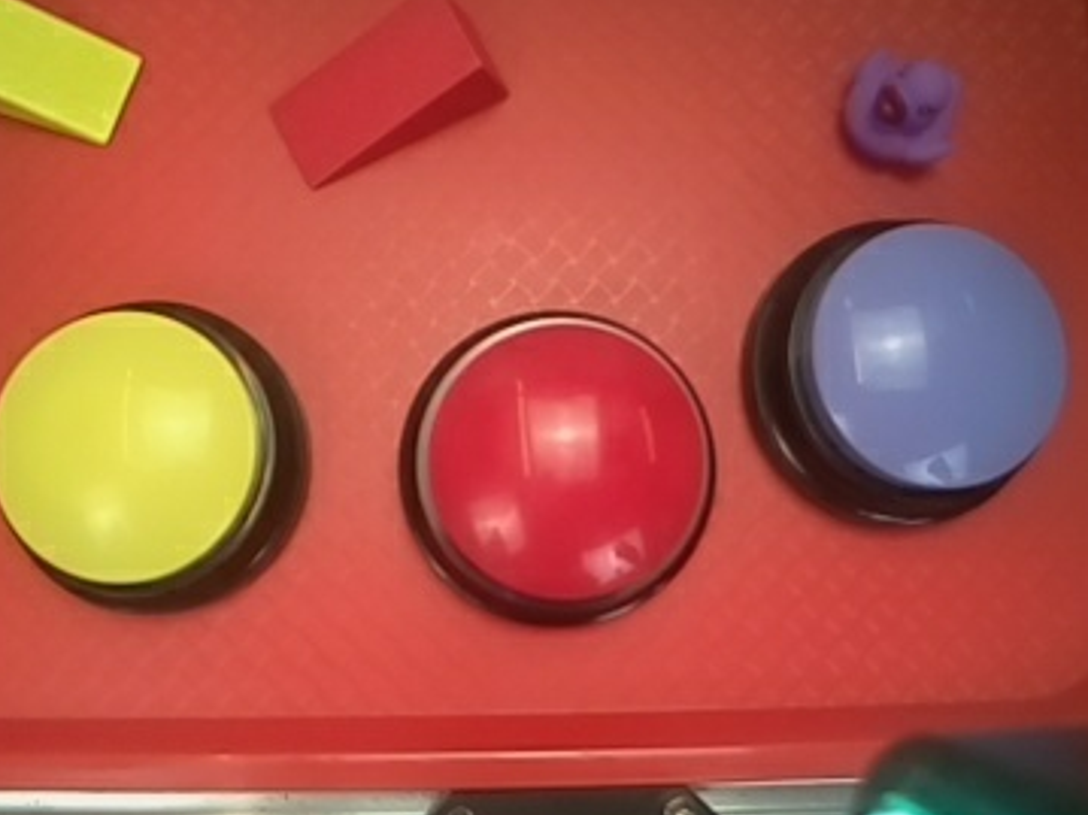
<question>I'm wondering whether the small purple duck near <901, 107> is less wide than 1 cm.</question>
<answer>no</answer>
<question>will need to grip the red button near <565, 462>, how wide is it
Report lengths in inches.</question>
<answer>3.2 in</answer>
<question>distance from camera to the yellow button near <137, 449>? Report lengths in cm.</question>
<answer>25.7 cm</answer>
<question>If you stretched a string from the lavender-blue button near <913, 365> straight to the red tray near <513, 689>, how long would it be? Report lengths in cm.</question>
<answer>14.1 cm</answer>
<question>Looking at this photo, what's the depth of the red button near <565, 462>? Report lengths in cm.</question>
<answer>25.9 cm</answer>
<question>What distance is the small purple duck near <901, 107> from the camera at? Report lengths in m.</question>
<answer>0.279 m</answer>
